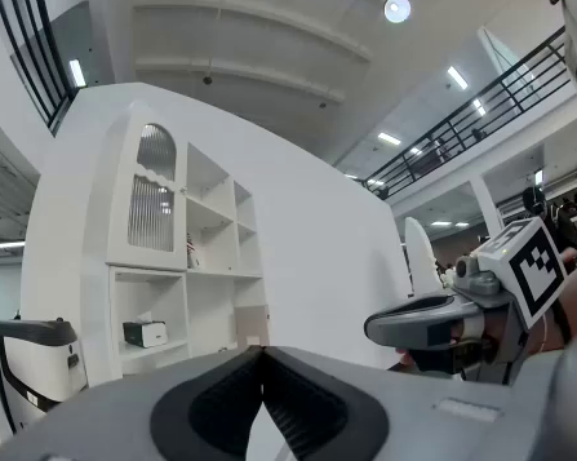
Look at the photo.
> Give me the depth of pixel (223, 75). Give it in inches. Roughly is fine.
144
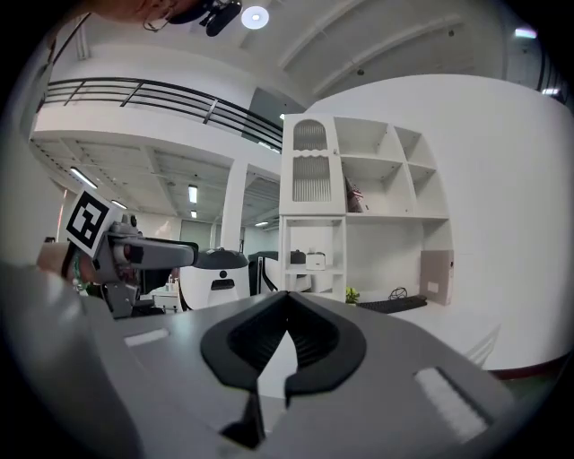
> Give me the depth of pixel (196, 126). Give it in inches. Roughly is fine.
57
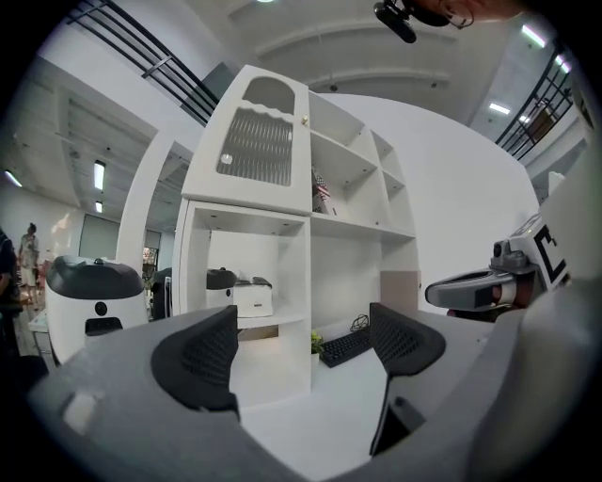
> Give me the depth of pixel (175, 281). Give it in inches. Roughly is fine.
8
